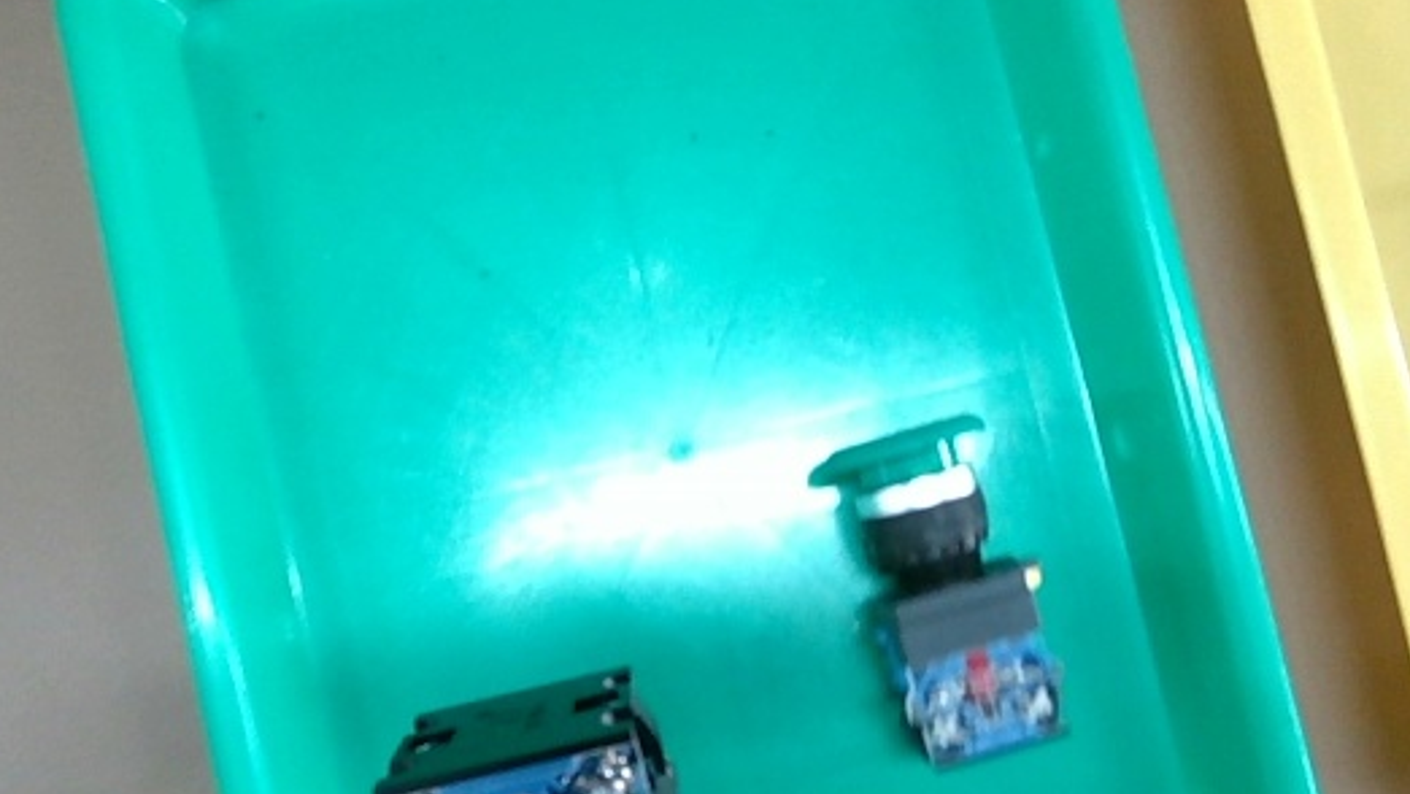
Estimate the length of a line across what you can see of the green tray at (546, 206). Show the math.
True size ≈ 25.0 cm
Edge pixels: (176, 572), (1202, 358)
Size in the image = √((1202 - 176)² + (572 - 358)²) = 1048 px
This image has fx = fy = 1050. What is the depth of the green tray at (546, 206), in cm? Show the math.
Distance = focal length × true size / size in the image = 1050 × 25.0 / 1048 = 25.0 cm
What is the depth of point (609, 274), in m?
0.28
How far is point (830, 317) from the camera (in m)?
0.27
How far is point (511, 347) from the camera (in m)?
0.28
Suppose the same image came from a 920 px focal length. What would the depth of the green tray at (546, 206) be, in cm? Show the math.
Distance = focal length × true size / size in the image = 920 × 25.0 / 1048 = 21.9 cm
